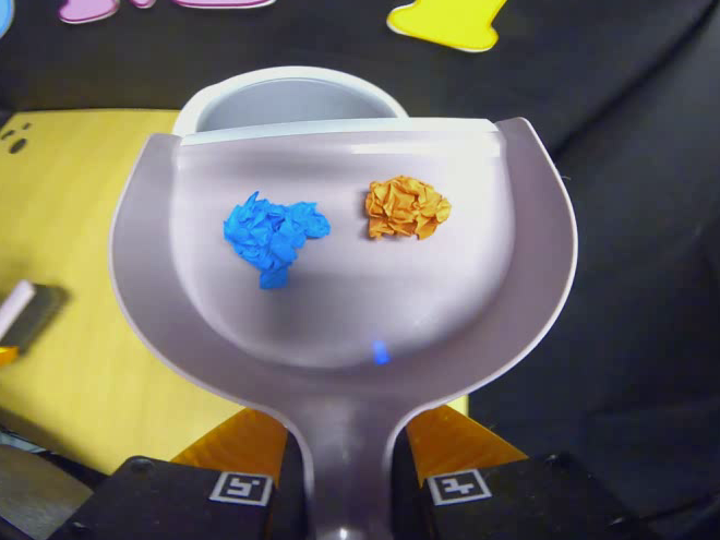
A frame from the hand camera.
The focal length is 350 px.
Suppose the crumpled orange paper ball at (405, 207) stays put and the crumpled blue paper ball at (275, 232) gets nudged toward it. Seen from the camera, does the crumpled blue paper ball at (275, 232) slide left or right?

Right.

If a laser pointer held at the crumpled blue paper ball at (275, 232) put its dot on the crumpled orange paper ball at (405, 207), in which direction across the image was it shining, left or right?

Right.

